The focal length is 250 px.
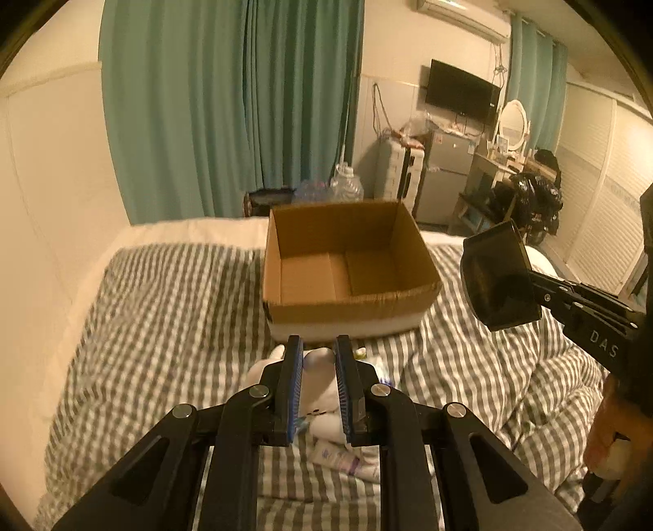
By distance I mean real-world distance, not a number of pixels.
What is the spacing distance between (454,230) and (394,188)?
1.940 feet

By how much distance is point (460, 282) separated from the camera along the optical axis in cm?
40.4

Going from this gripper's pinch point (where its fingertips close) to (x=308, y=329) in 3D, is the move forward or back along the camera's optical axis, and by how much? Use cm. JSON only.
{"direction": "forward", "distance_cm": 18.3}

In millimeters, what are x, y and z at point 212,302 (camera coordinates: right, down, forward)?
(-174, 38, 395)

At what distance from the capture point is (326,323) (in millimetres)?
306

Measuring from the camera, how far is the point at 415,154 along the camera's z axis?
5.122 feet

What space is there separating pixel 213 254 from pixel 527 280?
0.507 meters

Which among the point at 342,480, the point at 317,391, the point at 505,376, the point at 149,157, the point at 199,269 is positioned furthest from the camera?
the point at 149,157

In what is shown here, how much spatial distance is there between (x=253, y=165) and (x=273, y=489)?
2.286 m

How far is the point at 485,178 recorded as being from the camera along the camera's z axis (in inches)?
68.82

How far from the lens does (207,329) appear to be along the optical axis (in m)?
0.361

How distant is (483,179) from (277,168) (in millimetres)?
1914

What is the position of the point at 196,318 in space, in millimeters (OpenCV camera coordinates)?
(-192, 61, 366)

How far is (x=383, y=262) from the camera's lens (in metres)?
0.451

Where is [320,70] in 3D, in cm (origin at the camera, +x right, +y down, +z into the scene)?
(3.2, -173.5, 155.4)

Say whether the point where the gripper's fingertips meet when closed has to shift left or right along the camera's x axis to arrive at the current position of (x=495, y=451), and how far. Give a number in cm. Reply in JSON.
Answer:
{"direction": "right", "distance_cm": 4.7}

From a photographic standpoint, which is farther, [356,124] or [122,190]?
[356,124]

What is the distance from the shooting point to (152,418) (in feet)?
0.821

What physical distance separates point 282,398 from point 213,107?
1.621 m

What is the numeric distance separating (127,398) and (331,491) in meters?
0.284

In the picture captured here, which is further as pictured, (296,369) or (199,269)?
(199,269)

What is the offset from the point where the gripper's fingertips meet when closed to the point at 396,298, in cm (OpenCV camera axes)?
(9.3, -1.3, 15.1)

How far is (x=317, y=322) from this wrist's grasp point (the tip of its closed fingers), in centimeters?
17.1

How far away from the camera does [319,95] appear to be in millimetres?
1717

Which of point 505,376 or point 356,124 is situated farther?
point 356,124

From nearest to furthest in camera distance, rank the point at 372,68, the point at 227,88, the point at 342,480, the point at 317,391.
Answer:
the point at 317,391
the point at 342,480
the point at 227,88
the point at 372,68

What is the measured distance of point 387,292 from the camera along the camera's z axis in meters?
0.405
